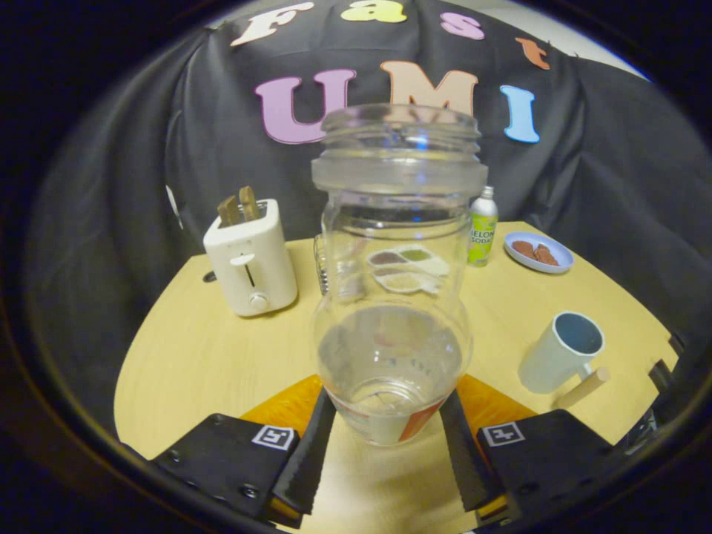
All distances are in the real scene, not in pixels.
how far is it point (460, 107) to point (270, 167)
62 cm
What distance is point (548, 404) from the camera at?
19 cm
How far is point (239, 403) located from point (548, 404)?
40 cm
